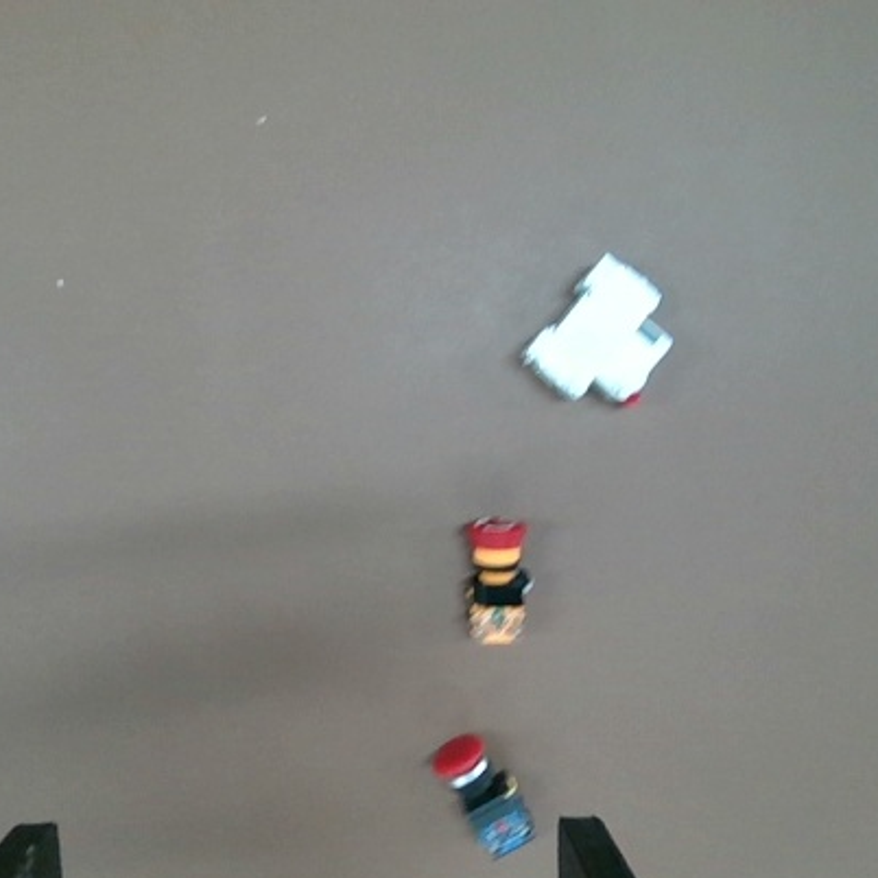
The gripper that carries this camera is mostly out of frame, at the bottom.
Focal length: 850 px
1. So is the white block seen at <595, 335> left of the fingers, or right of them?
Right
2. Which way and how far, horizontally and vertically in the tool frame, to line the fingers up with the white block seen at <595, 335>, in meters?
Right by 0.153 meters, up by 0.135 meters
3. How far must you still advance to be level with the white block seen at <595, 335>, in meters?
0.362 meters
